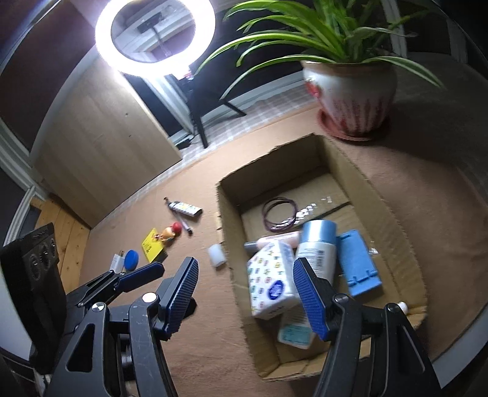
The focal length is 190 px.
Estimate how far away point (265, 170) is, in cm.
26.9
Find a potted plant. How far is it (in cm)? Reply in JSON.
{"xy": [350, 91], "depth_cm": 18.5}
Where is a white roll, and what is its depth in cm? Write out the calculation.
Location: (217, 254)
Opposite edges: (214, 244), (219, 266)
Size in the image = √((219 − 214)² + (266 − 244)²) = 23 px
Real size ≈ 3.4 cm
Depth = focal length × real size / size in the image = 190 × 3.4 / 23 = 28.1 cm
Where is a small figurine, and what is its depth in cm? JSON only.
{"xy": [170, 231], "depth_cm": 33.9}
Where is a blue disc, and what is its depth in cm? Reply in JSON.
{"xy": [132, 259], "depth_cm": 35.9}
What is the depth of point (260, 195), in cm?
29.7
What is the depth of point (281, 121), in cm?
38.8
